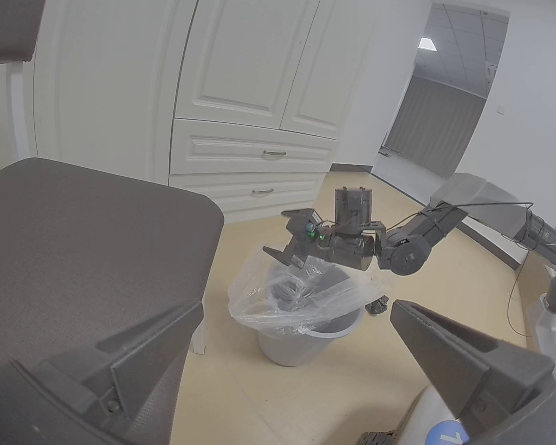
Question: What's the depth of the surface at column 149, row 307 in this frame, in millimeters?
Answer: 128 millimeters

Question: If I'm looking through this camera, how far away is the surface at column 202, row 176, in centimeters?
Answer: 71 centimeters

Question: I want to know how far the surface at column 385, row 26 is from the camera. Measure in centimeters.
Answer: 121 centimeters

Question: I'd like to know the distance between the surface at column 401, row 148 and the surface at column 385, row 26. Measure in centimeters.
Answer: 520 centimeters

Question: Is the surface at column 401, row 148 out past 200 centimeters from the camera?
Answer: yep

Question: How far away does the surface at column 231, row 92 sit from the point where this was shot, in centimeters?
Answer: 58 centimeters

